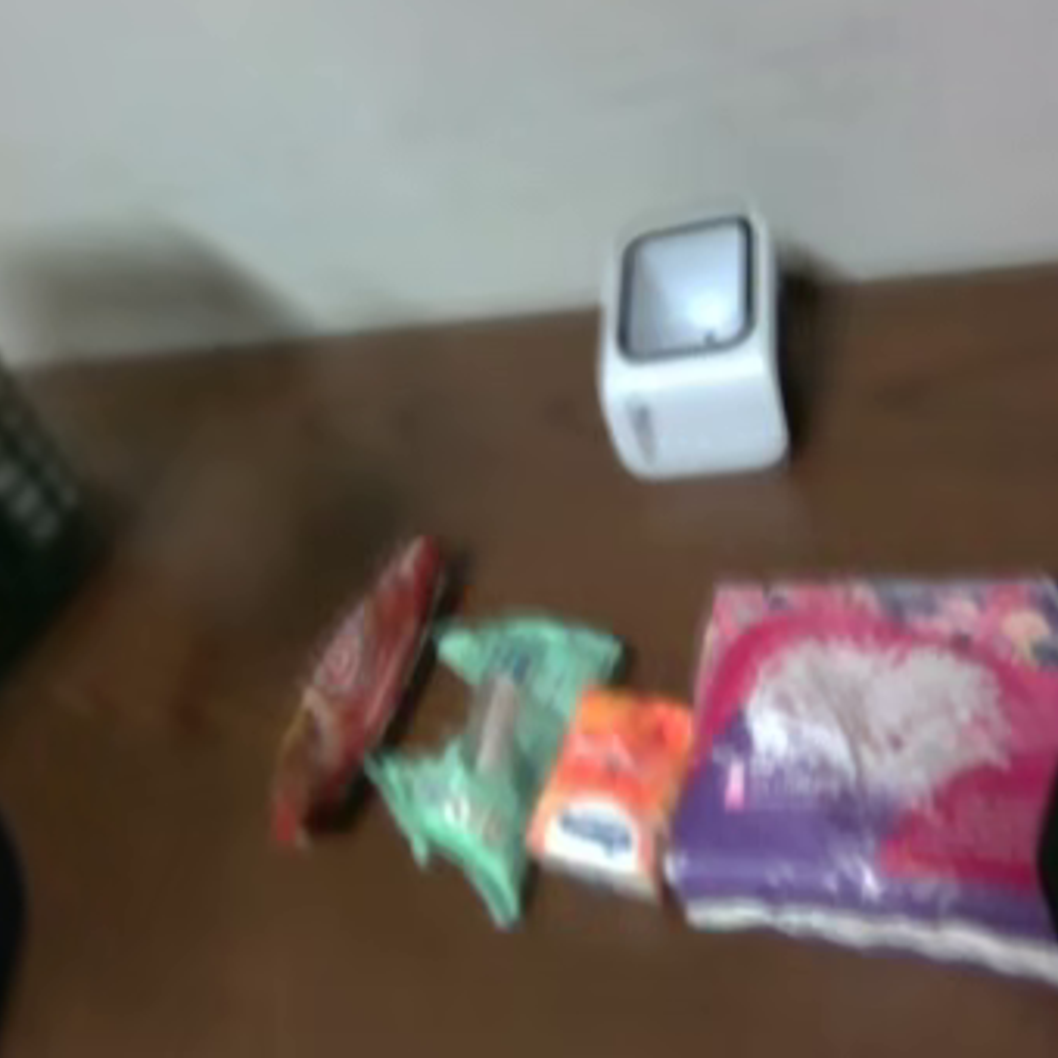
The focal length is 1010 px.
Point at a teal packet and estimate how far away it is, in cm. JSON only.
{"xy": [462, 791], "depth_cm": 38.9}
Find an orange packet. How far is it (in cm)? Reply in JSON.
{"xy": [627, 745], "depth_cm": 38.5}
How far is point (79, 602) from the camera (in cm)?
65.8
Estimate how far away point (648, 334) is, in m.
0.505
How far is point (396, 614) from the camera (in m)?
0.494
